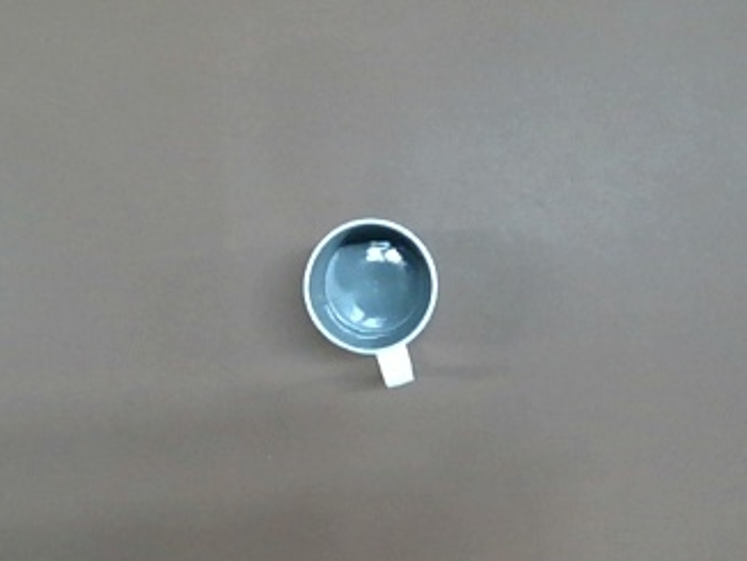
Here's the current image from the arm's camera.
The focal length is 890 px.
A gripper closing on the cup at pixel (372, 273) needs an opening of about 8.9 cm.
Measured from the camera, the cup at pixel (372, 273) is 63.4 cm away.
